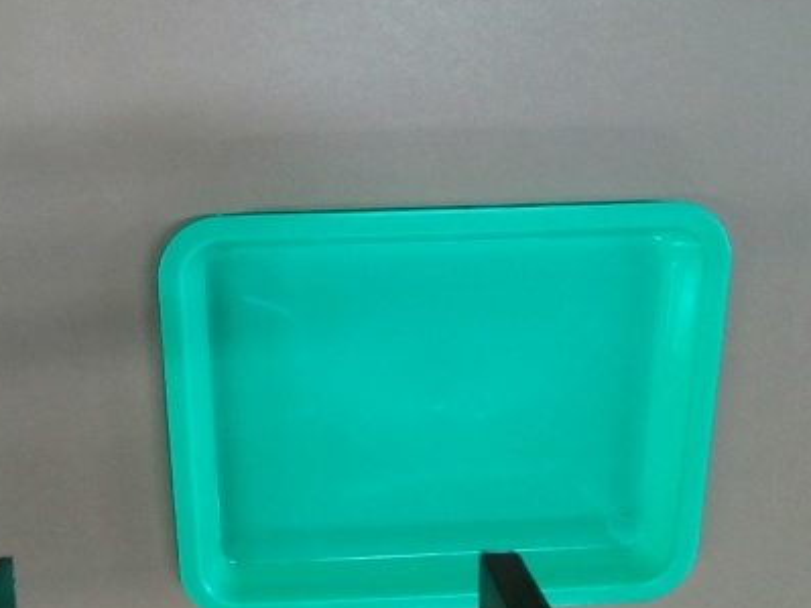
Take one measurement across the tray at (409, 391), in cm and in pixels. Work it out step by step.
Physical size: about 33.3 cm
Opposite edges: (170, 419), (712, 401)
Size in pixels = sqrt((712 - 170)^2 + (419 - 401)^2) = 542 px
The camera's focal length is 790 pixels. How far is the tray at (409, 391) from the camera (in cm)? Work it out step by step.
Distance from the camera = focal length * physical size / size in pixels = 790 * 33.3 / 542 = 48.5 cm
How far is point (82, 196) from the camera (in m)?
0.457
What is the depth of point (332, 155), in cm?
45.7
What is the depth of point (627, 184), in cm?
46.7
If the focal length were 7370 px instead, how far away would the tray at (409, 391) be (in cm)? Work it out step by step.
Distance from the camera = focal length * physical size / size in pixels = 7370 * 33.3 / 542 = 452.8 cm
